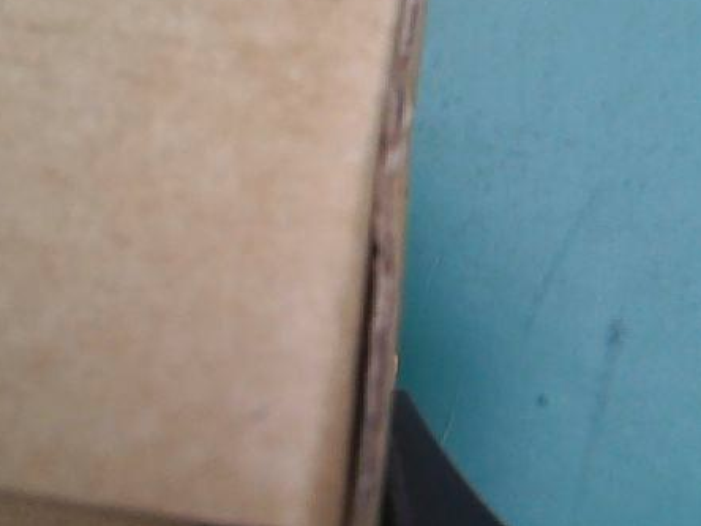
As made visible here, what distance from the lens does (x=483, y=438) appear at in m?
0.304

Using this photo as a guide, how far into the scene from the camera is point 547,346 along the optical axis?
303 millimetres

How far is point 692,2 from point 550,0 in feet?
0.176

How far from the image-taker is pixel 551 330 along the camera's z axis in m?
0.303

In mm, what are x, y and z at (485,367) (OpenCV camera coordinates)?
(52, 40, 305)

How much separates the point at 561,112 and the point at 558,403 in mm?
113

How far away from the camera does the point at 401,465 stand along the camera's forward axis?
95 millimetres

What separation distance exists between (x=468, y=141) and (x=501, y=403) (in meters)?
0.103

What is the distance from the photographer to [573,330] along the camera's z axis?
0.302 metres

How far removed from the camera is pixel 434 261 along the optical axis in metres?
0.308

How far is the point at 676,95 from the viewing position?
0.993ft

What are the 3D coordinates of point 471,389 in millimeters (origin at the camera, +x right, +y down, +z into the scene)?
(47, 49, 305)

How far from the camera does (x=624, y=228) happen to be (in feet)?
0.991

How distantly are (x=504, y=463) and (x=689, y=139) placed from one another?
143 millimetres

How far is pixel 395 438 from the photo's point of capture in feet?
0.336

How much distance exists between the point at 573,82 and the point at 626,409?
0.127 meters

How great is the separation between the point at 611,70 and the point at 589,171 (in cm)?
4.1

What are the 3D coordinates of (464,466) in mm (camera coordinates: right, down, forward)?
(44, 78, 304)
